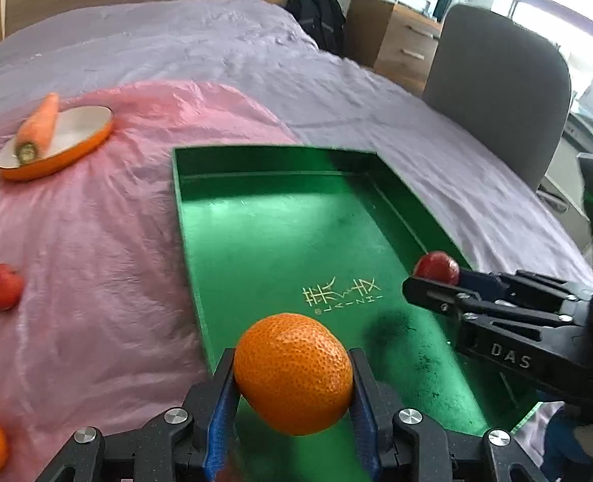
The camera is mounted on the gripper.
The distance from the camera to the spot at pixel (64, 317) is 15 centimetres.
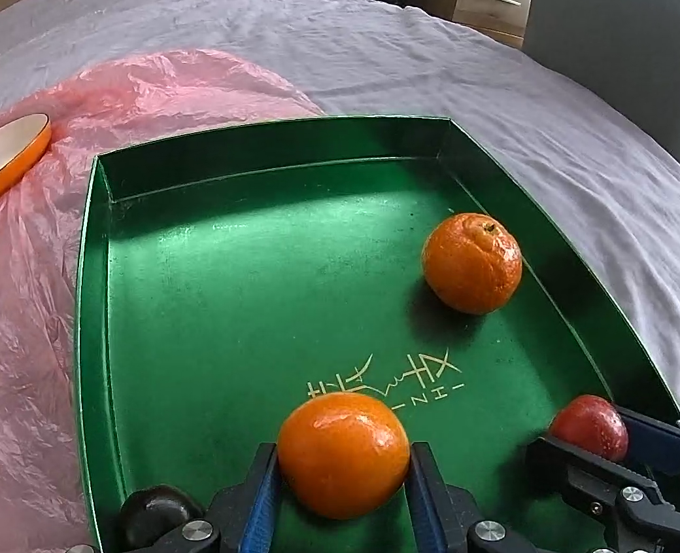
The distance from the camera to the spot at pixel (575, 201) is 25 centimetres.
